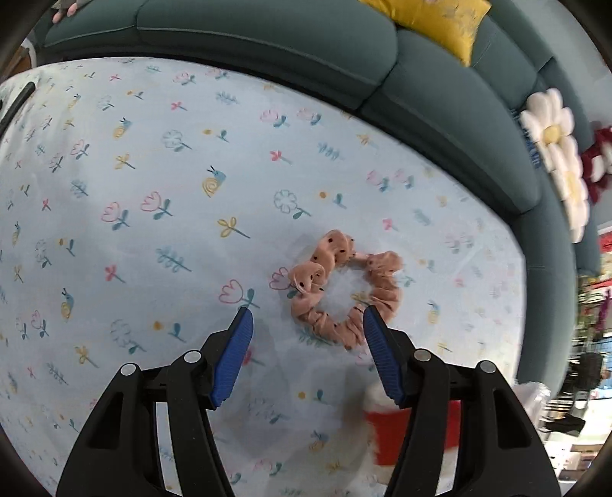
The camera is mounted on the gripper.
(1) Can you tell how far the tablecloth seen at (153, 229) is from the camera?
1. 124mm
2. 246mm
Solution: 1
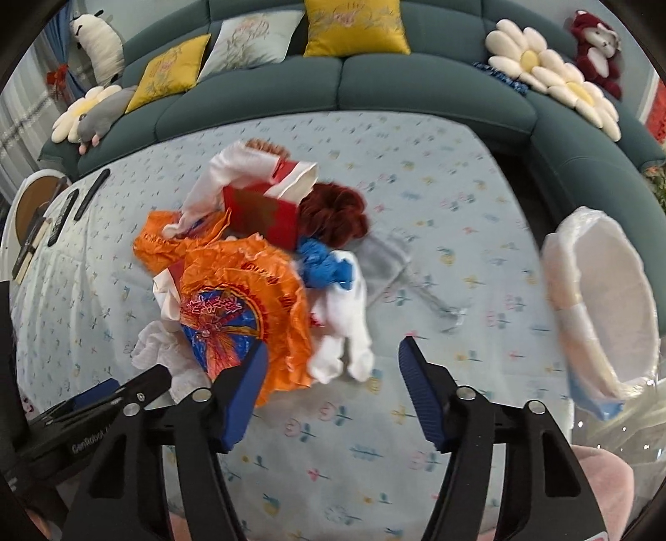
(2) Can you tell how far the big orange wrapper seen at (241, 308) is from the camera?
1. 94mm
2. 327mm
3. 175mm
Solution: 3
